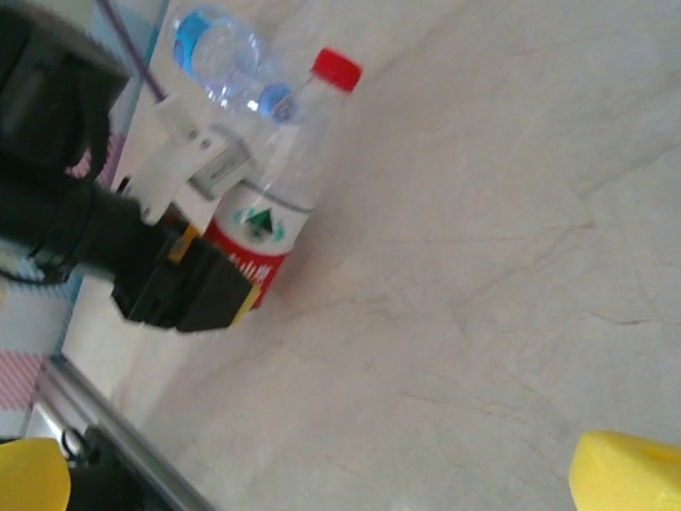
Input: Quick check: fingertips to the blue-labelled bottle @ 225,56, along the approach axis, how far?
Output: It's 0.434 m.
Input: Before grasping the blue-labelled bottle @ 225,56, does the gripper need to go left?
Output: Yes.
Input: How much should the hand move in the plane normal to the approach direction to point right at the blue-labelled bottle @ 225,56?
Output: It's 0.081 m left and 0.044 m up in the gripper's frame.
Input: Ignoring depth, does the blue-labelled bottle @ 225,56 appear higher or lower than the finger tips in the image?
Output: In the image, the blue-labelled bottle @ 225,56 appears higher than the finger tips.
